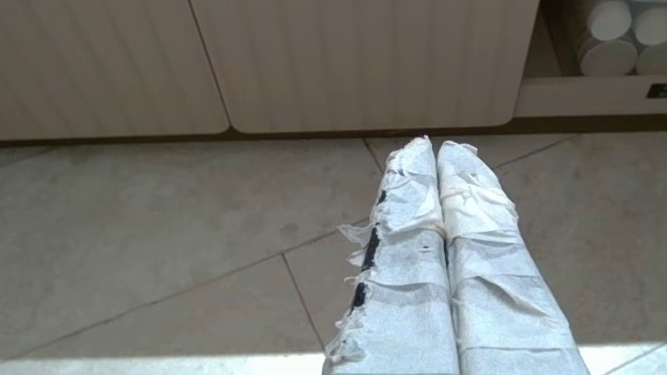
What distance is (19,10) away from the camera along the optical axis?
0.765 meters

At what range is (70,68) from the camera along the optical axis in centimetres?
84.4

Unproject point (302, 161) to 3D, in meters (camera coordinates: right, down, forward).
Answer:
(-0.047, -0.041, 0.968)

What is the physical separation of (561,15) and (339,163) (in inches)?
16.85

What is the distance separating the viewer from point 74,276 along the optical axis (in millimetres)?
876

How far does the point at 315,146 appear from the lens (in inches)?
38.72

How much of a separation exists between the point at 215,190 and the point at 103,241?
0.576ft

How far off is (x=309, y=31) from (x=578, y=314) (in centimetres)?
51.2

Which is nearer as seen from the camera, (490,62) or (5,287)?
(490,62)

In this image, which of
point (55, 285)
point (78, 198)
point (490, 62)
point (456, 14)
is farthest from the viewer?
point (78, 198)

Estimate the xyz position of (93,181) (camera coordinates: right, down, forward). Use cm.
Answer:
(-37.1, -0.8, 97.6)

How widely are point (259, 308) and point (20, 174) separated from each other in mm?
470

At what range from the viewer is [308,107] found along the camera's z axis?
2.930 ft

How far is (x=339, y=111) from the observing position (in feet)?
2.949

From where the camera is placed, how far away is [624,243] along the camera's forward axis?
829 millimetres

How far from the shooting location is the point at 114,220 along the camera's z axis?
92.9 centimetres

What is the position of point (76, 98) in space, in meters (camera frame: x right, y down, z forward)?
(-0.363, -0.126, 0.893)

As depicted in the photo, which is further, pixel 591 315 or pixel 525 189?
pixel 525 189

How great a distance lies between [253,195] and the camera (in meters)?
0.936

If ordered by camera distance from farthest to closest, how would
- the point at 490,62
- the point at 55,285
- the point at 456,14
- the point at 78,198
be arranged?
the point at 78,198, the point at 55,285, the point at 490,62, the point at 456,14

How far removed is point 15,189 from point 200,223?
0.307m

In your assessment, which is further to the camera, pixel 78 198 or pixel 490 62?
pixel 78 198

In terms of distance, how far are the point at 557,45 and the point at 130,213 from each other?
712 mm
